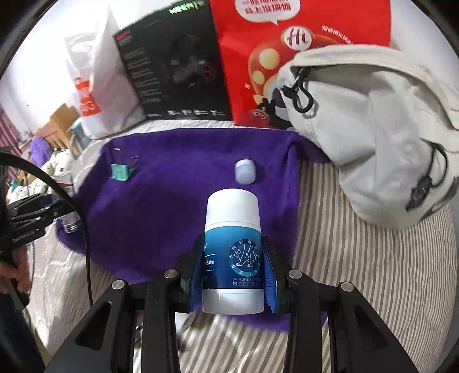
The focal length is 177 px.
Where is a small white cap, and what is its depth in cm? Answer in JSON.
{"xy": [245, 171], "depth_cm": 19.8}
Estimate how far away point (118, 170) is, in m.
0.246
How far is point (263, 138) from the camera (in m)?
0.215
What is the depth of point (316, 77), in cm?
12.0
